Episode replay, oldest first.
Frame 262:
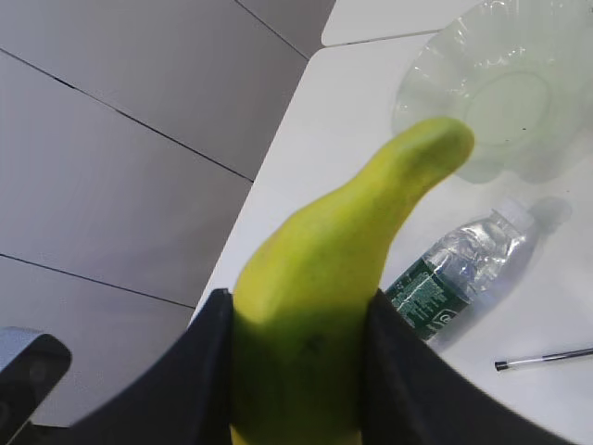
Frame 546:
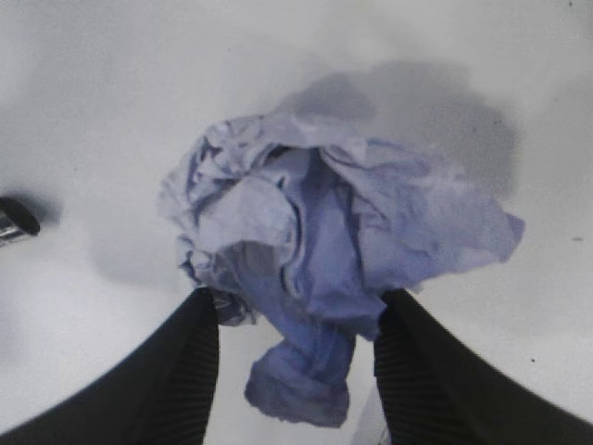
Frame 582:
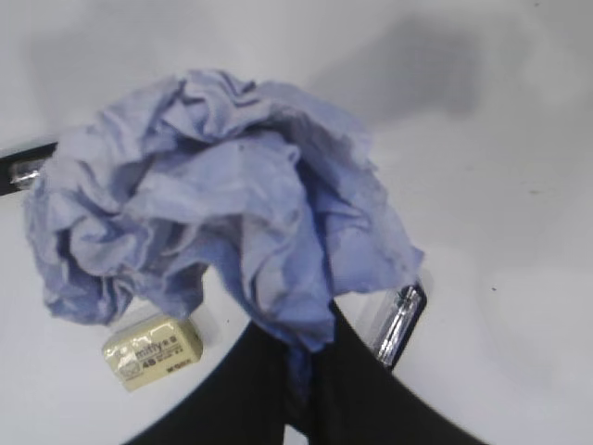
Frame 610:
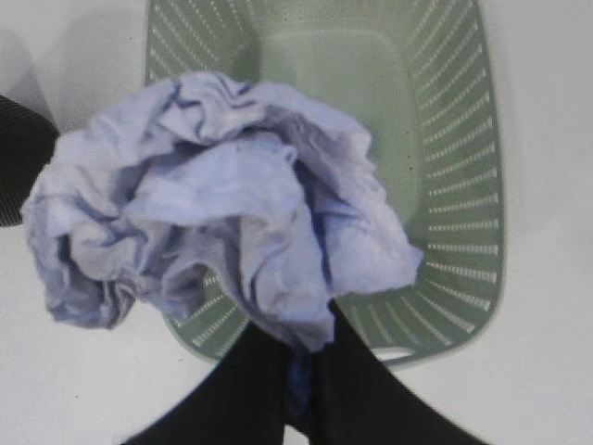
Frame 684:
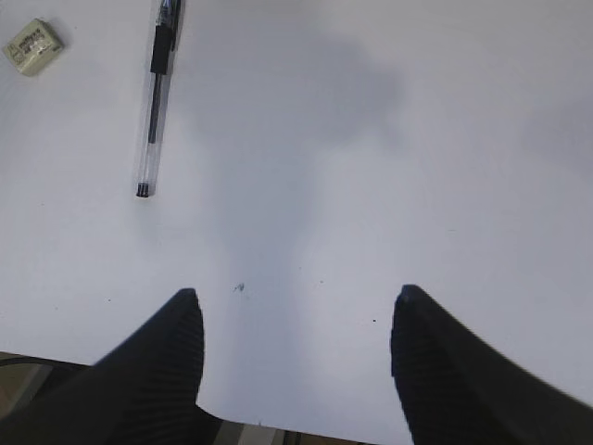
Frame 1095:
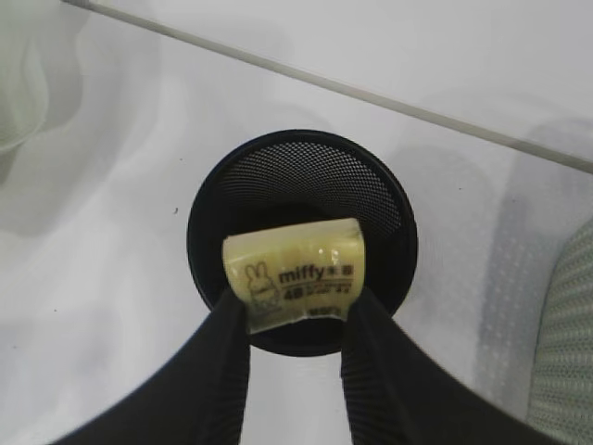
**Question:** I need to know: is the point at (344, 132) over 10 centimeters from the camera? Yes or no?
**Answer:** yes

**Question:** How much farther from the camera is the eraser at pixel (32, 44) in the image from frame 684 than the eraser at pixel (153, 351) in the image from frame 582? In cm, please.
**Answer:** 12.2

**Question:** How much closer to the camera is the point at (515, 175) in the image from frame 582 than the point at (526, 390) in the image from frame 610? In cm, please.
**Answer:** 9.7

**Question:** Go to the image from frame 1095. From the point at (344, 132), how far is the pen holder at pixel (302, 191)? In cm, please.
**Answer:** 6.9

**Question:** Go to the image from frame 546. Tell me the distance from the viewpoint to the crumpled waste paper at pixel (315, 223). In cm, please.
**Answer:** 9.4

